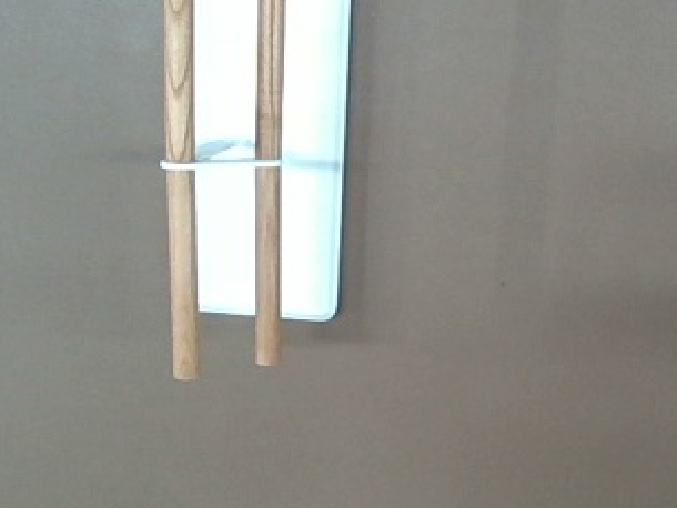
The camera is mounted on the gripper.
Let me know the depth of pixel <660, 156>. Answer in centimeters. 54.6 cm
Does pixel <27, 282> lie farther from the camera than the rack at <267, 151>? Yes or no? yes
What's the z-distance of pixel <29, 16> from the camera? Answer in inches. 23.8 in
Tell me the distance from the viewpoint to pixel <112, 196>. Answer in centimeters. 62.1 cm
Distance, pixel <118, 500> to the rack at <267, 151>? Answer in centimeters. 32.4 cm
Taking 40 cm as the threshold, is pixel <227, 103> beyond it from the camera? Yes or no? yes
